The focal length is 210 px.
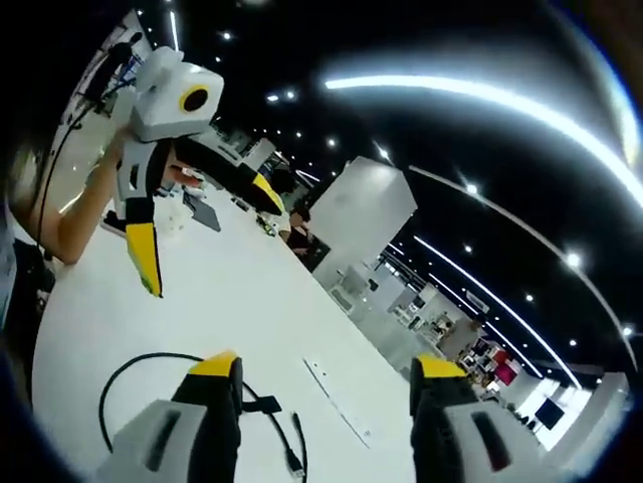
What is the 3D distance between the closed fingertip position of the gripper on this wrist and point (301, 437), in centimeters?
29.5

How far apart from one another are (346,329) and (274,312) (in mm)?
453

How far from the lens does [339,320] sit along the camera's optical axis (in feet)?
3.31

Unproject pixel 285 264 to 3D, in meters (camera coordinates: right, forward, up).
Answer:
(-0.218, 1.171, -0.046)

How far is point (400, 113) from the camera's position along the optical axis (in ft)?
7.32

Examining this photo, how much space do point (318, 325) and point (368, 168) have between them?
317.3 centimetres

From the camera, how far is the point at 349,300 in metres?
2.66

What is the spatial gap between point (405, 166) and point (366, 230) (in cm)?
137.2

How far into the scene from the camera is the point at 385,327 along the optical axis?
111.1 centimetres

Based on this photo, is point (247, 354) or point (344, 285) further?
point (344, 285)

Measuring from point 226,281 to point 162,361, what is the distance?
355 millimetres

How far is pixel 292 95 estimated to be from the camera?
3214mm

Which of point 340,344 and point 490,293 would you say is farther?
point 490,293

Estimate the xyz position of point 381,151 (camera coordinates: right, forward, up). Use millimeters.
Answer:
(971, 3244, 1800)

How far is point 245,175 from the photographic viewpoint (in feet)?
0.63

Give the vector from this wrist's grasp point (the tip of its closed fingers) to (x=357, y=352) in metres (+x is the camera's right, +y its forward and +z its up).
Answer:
(0.120, 0.664, -0.338)

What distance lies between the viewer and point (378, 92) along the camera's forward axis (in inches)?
83.58

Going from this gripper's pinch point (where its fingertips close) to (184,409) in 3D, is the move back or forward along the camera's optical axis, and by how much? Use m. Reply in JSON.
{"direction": "back", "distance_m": 0.079}

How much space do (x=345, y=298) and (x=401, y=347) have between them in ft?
5.55

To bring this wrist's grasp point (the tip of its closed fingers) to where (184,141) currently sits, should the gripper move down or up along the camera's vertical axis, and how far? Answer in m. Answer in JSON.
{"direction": "up", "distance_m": 0.171}

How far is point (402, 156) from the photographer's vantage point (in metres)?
3.03

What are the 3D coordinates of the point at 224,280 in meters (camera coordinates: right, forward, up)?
(-0.283, 0.548, -0.068)

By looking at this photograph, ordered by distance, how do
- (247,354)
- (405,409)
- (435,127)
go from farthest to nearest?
(435,127)
(405,409)
(247,354)

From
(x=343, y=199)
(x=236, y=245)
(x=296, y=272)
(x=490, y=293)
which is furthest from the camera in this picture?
(x=490, y=293)

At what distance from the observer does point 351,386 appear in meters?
0.53

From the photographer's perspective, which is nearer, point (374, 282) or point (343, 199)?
point (374, 282)

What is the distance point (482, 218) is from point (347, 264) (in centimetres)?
245.9
